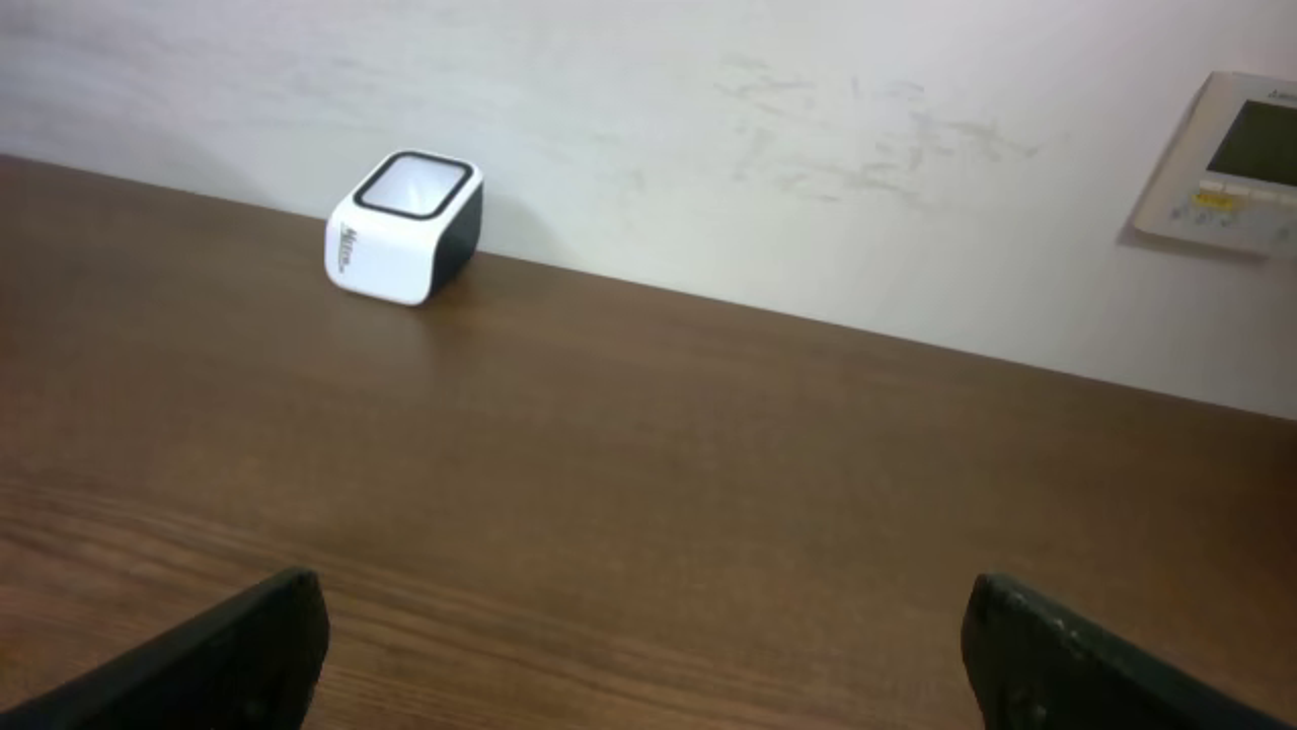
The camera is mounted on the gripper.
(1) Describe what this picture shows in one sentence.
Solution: A small white and black boxy device sits on a brown wooden surface against a scuffed white wall, with a wall-mounted control panel at the right and two dark gripper fingers at the bottom.
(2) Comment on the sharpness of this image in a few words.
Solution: Somewhat soft and blurry
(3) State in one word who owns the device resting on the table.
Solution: Unknown
(4) Can I get the width of the barcode scanner @ (406, 230) in centimeters?
Solution: 11.7
(5) I'd like the distance from the camera to the barcode scanner @ (406, 230). Measure in centimeters.
Solution: 49.5
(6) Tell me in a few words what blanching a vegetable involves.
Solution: Brief boiling, then chilling in ice water
